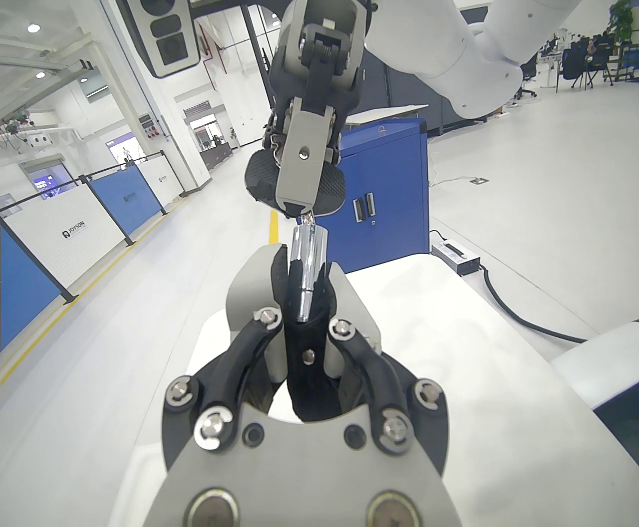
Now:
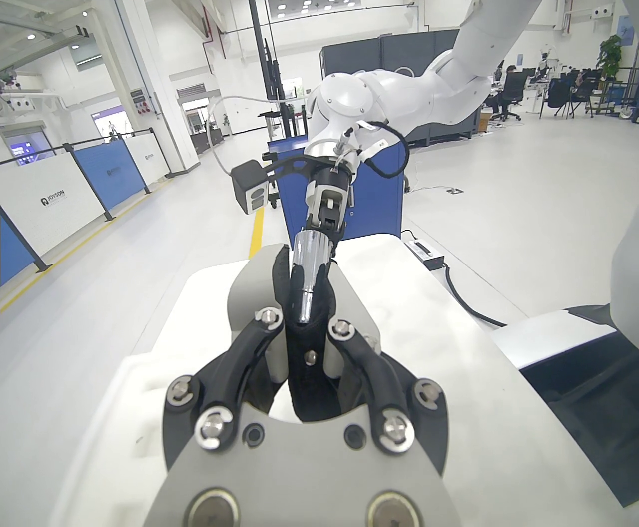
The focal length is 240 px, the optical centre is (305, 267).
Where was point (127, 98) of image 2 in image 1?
[135, 124]
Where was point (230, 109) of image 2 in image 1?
[236, 121]
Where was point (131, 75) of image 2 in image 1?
[137, 101]
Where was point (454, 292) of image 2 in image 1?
[497, 298]
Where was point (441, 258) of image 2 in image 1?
[477, 260]
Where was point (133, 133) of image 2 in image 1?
[145, 158]
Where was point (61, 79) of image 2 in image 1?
[73, 112]
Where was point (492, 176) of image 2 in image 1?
[518, 161]
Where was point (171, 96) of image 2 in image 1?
[178, 117]
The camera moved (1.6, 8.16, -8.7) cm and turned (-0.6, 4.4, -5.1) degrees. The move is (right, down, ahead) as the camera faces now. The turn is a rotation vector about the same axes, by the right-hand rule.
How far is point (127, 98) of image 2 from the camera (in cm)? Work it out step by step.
Match in image 1: (135, 124)
Lens distortion: too large to triangulate
Depth by eye ≈ 436.5 cm
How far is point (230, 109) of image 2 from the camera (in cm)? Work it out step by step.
Match in image 1: (236, 121)
Lens distortion: small
Corrected for the turn = (236, 121) rotated by (0.6, -4.4, 5.1) degrees = (229, 107)
Parallax in y = 107 − 109 = -2 px, too small to triangulate
Depth by eye ≈ 624.9 cm
